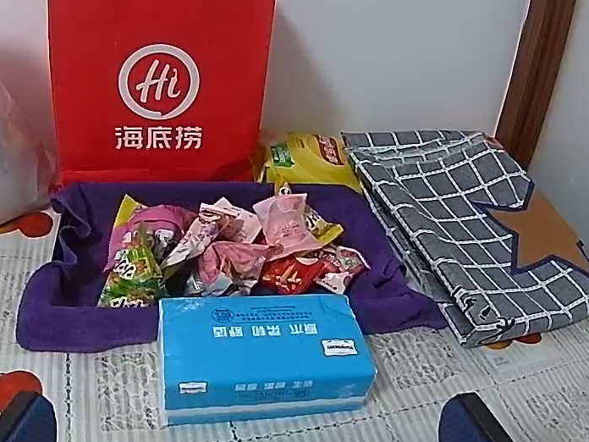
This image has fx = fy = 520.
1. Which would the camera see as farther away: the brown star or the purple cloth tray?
The brown star
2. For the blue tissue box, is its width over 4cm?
Yes
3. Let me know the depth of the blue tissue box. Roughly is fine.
Around 36cm
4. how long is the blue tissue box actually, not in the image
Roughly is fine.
Around 15cm
